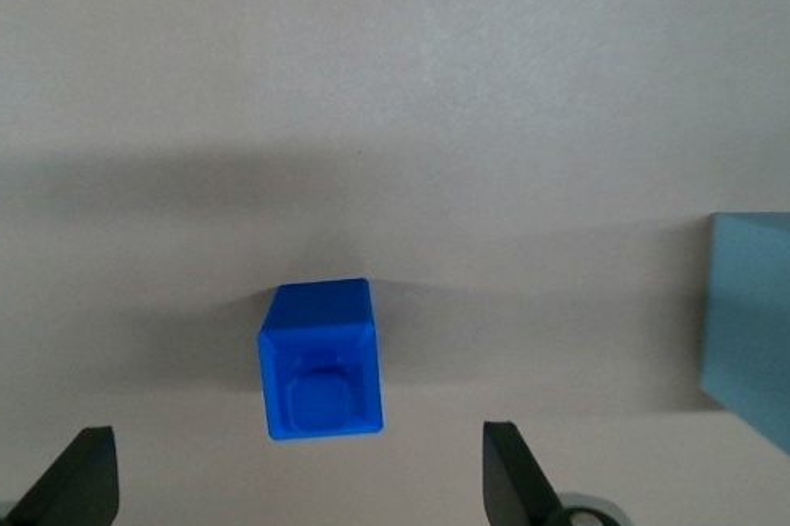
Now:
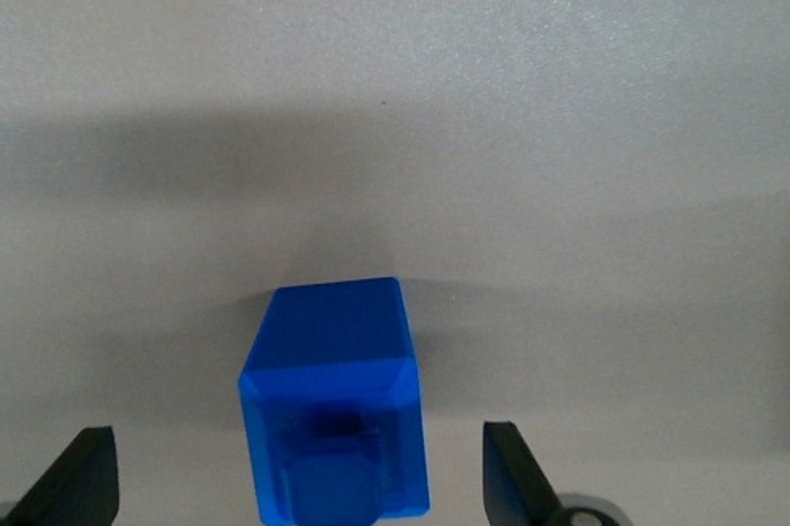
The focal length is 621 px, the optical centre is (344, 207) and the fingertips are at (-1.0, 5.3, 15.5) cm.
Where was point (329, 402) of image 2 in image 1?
[318, 350]
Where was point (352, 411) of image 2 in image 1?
[333, 359]
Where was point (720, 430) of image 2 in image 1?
[602, 395]
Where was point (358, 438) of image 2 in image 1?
[336, 371]
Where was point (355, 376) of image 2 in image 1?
[335, 334]
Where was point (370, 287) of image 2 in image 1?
[347, 284]
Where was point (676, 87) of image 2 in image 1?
[565, 146]
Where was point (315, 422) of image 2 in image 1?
[308, 363]
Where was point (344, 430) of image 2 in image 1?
[327, 369]
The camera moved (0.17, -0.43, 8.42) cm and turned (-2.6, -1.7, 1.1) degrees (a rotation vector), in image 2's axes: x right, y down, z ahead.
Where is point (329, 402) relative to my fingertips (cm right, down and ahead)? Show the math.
In image 1: (318, 350)
Lens distortion: small
Without the rotation = (318, 350) rotated by (2.6, 1.7, -1.1) degrees = (339, 321)
Shift in y = 321 - 402 = -81 px
Pixels from centre = 321 - 207 = 114 px
Depth = (focal length * move down - pixels from centre * move ahead) / shift = (621 * (-0.43) - 114 * 8.42) / (-81) = (-267.03 - 959.88) / (-81) = -1226.91 / (-81) = 15.1 cm
Right of the camera = (x - centre x) * depth / focal length = (329 - 344) * 15.1 / 621 = -0.4 cm
Down from the camera = (y - centre y) * depth / focal length = (402 - 207) * 15.1 / 621 = 4.7 cm
From the fingertips = (right, down, depth) - fingertips = (-0.4, 4.7, 15.1) - (-1.0, 5.3, 15.5) = (0.6, -0.6, -0.4) cm
Would closing now pinch that exact spot? yes
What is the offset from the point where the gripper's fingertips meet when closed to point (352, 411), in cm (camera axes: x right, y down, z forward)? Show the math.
In image 1: (333, 359)
Lens distortion: small
Without the rotation = (333, 359) rotated by (2.6, 1.7, -1.1) degrees = (354, 329)
Shift in y = 329 - 411 = -82 px
Pixels from centre = 329 - 207 = 122 px
Depth = (focal length * move down - pixels from centre * move ahead) / shift = (621 * (-0.43) - 122 * 8.42) / (-82) = (-267.03 - 1027.24) / (-82) = -1294.27 / (-82) = 15.8 cm
Right of the camera = (x - centre x) * depth / focal length = (352 - 344) * 15.8 / 621 = 0.2 cm
Down from the camera = (y - centre y) * depth / focal length = (411 - 207) * 15.8 / 621 = 5.2 cm
From the fingertips = (right, down, depth) - fingertips = (0.2, 5.2, 15.8) - (-1.0, 5.3, 15.5) = (1.2, -0.1, 0.3) cm
Would closing now pinch that exact spot? yes
